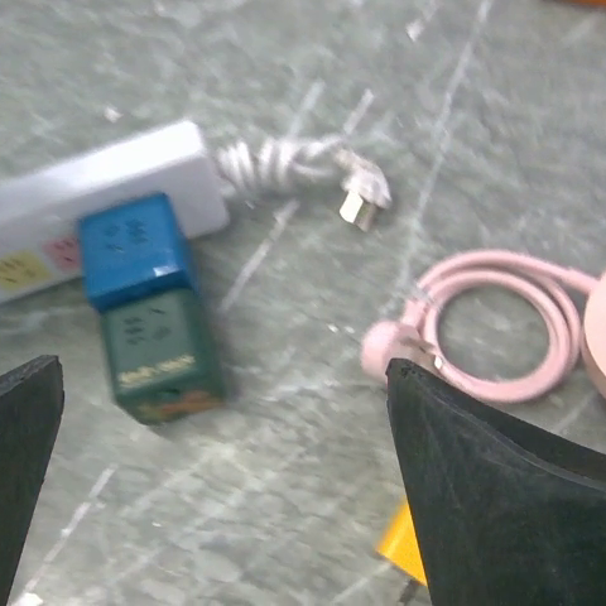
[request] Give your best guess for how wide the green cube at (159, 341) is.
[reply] 58 mm
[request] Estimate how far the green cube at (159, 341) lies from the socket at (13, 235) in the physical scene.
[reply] 117 mm
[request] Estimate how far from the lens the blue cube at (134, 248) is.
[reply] 307 mm
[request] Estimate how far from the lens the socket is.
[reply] 326 mm
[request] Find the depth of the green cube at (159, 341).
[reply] 290 mm
